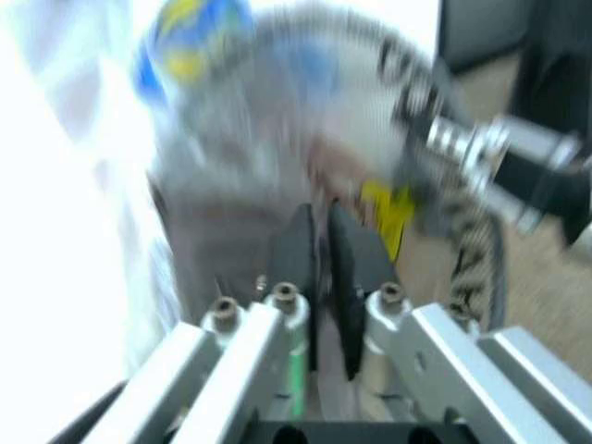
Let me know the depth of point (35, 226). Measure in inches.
13.6 in
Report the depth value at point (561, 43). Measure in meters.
0.580 m
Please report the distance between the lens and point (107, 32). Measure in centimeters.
27.6 cm
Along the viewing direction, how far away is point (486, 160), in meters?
0.213 m
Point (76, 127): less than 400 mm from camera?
yep
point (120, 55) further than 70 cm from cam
nope
